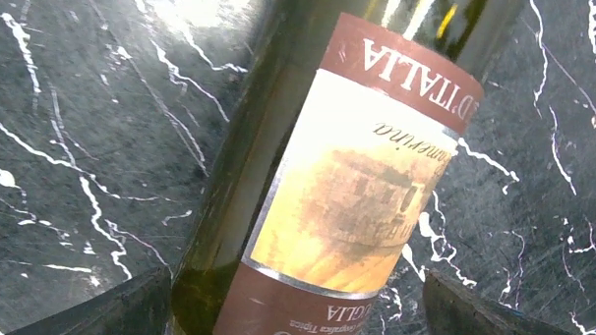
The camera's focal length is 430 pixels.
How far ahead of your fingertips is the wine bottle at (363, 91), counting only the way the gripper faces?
Something like 16 mm.
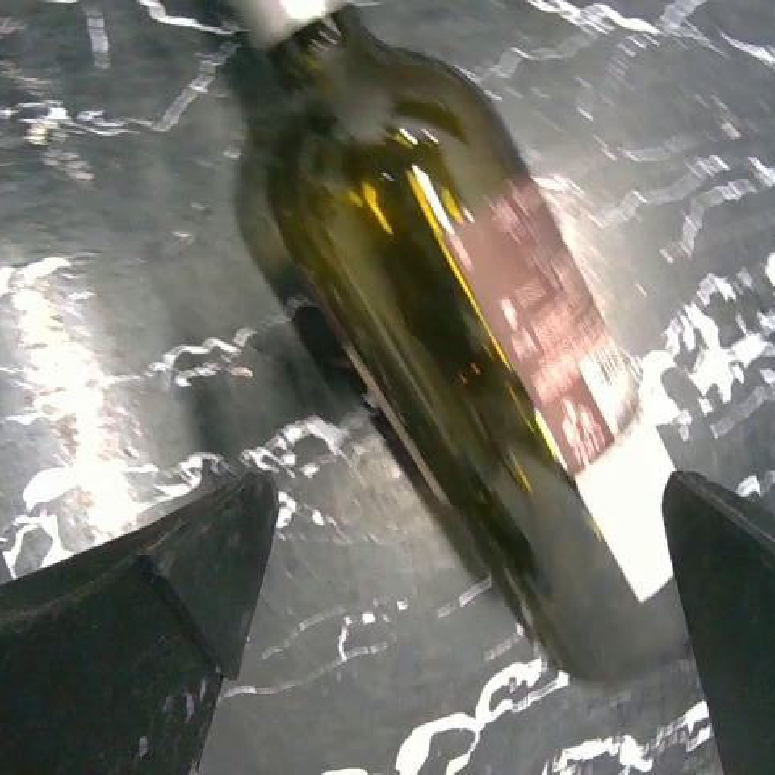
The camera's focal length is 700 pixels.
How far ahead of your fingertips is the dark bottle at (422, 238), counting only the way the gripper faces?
Something like 65 mm.
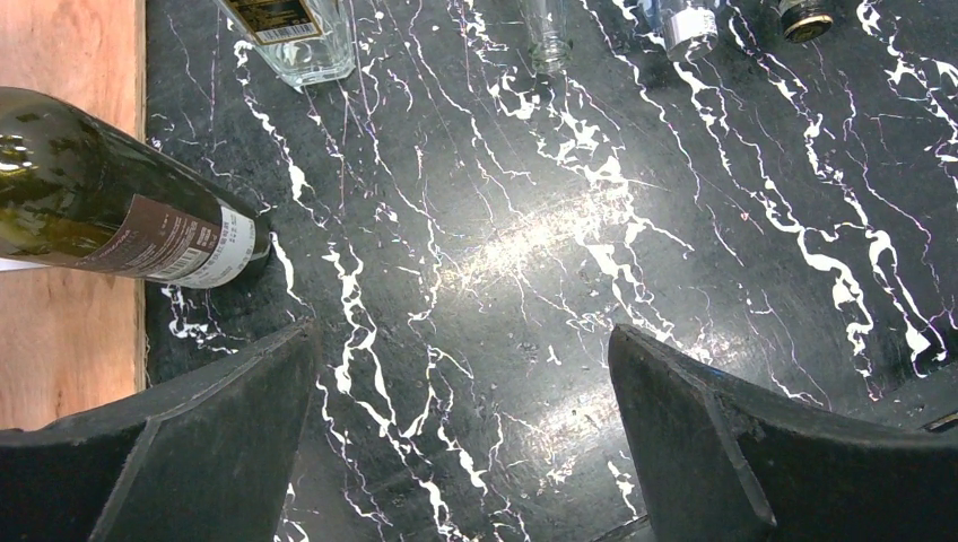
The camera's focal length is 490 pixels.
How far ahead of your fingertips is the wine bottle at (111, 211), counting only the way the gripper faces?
Something like 81 mm.
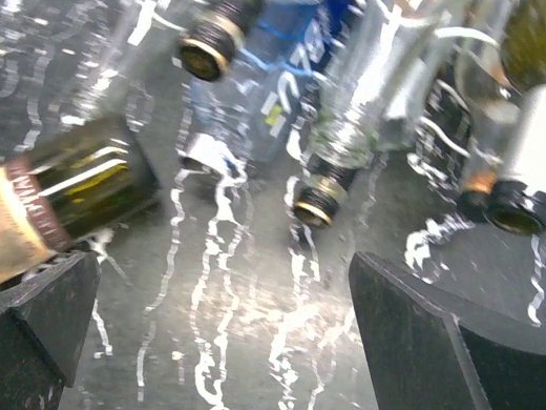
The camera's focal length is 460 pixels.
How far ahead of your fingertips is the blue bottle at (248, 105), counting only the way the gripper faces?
Something like 169 mm.
